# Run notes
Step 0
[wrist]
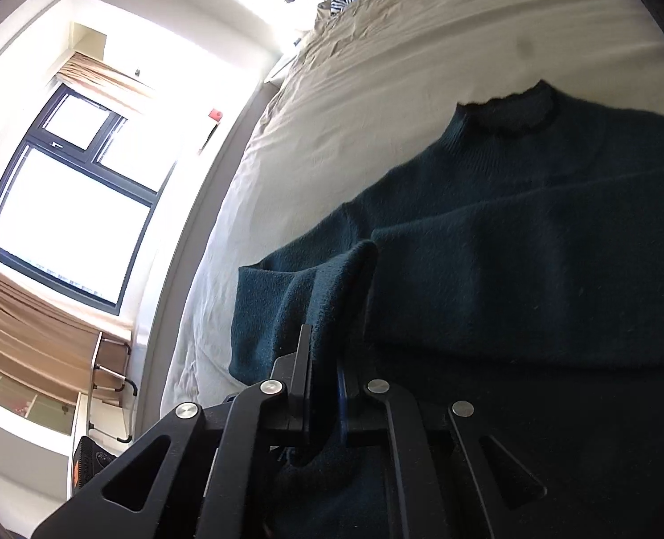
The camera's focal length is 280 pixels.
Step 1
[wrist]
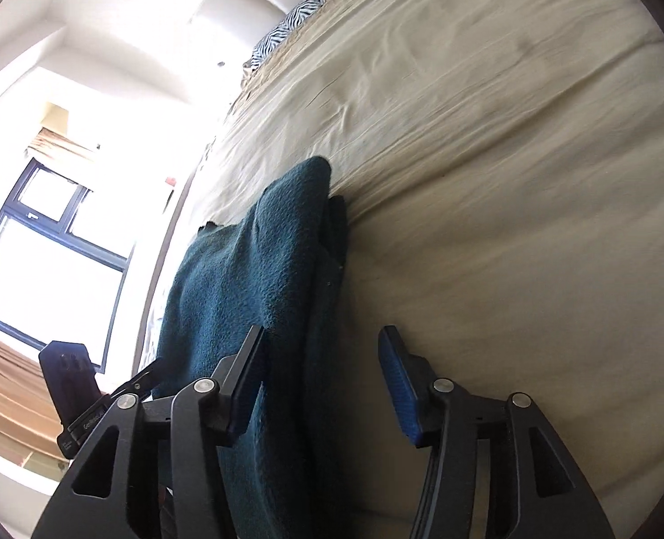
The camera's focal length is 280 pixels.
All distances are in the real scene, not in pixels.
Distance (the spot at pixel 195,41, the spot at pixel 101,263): 82.8 inches
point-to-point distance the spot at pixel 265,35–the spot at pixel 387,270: 73.6 inches
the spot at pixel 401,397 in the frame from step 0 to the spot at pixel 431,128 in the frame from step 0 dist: 12.1 inches
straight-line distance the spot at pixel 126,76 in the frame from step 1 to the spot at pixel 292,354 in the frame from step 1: 104.1 inches
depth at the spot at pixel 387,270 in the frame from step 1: 5.6 inches
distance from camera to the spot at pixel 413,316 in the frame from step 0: 8.5 inches
